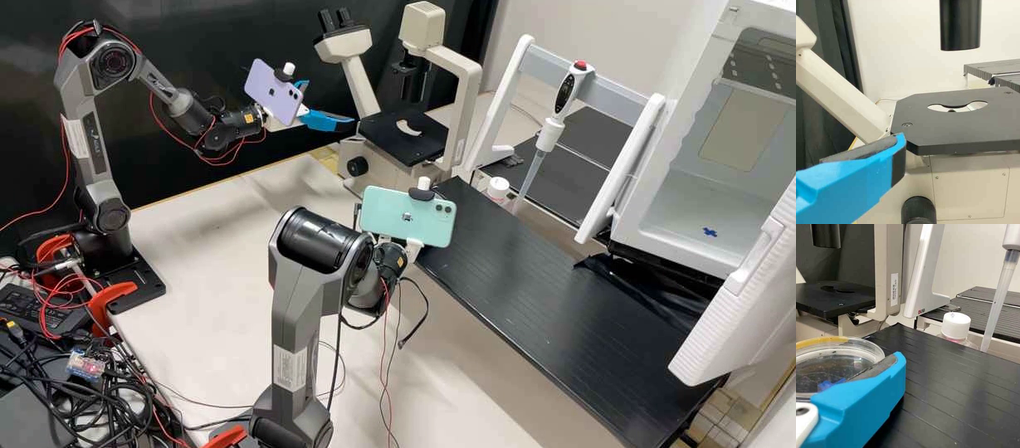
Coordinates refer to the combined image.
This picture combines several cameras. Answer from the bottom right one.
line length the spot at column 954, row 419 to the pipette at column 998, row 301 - 182 mm.
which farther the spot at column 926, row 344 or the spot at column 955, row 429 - The spot at column 926, row 344.
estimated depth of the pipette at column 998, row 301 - 265 mm.
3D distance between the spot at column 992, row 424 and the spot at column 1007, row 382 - 60 mm.
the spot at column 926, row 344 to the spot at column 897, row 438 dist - 142 mm.
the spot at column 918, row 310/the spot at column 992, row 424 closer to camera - The spot at column 992, row 424.
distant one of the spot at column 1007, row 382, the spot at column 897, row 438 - The spot at column 1007, row 382.
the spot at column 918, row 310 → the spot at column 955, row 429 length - 234 mm.
